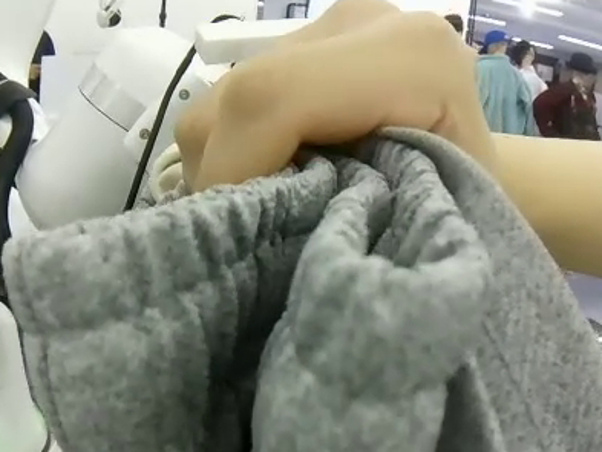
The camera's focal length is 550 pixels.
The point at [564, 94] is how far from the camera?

358.6 centimeters or so.

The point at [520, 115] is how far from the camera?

372.8 centimeters or so.

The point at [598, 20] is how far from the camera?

563.2 centimeters or so.

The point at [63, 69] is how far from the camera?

195.0 centimeters or so.

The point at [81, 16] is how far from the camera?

329.9 centimeters or so.

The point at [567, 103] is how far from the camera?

355.4 centimeters or so.

